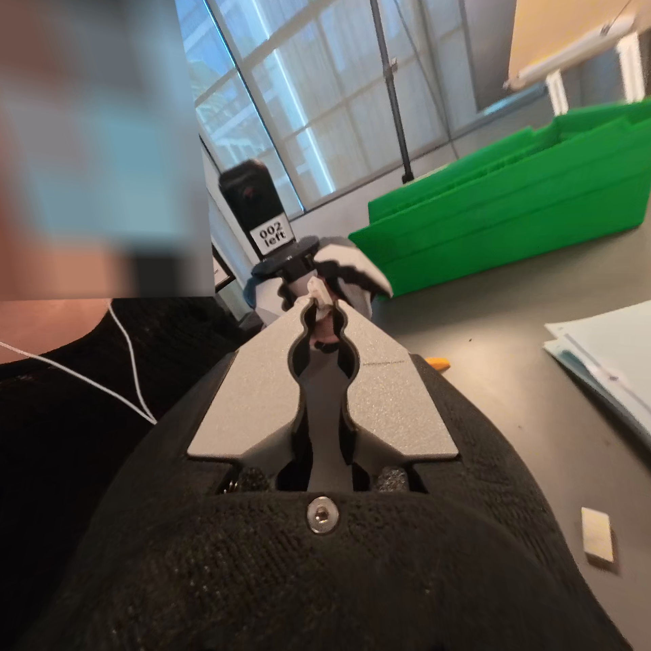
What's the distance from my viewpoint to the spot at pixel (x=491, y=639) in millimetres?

37

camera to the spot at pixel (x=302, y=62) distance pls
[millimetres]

2390

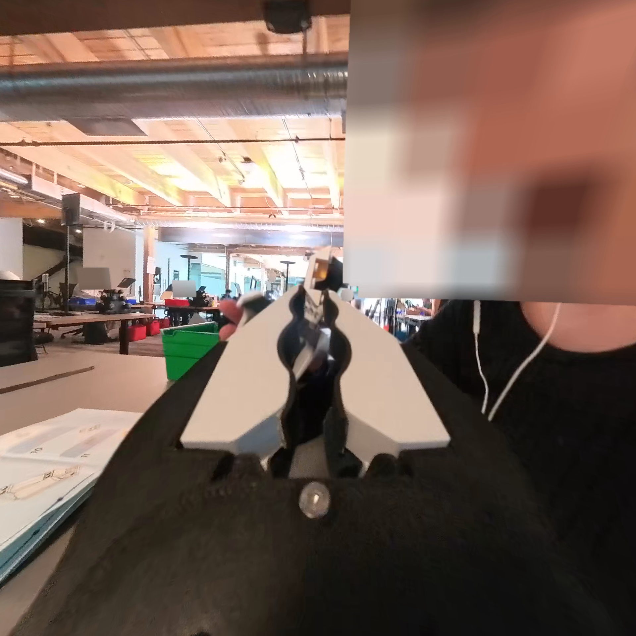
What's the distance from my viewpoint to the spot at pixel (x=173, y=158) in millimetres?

4156

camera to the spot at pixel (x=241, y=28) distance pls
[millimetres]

2489

